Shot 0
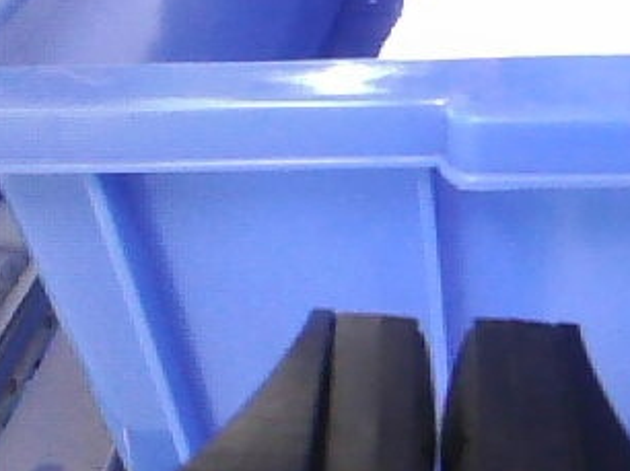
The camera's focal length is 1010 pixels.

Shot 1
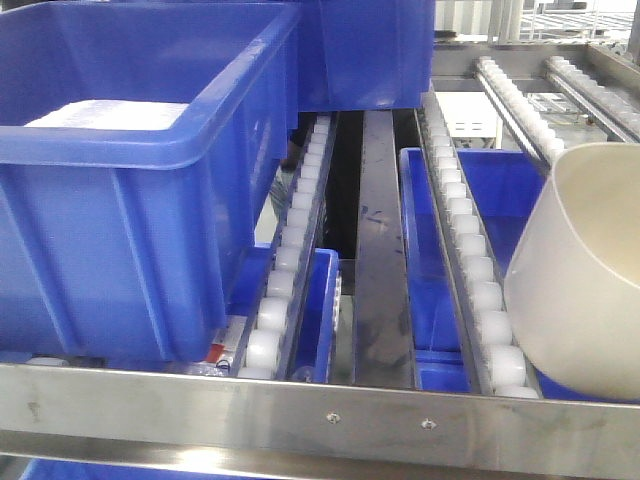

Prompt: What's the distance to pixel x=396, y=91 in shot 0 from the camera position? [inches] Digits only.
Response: 7.0

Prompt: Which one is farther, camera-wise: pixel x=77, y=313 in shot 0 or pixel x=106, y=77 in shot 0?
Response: pixel x=77, y=313 in shot 0

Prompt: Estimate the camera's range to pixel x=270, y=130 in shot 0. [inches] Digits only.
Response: 7.2

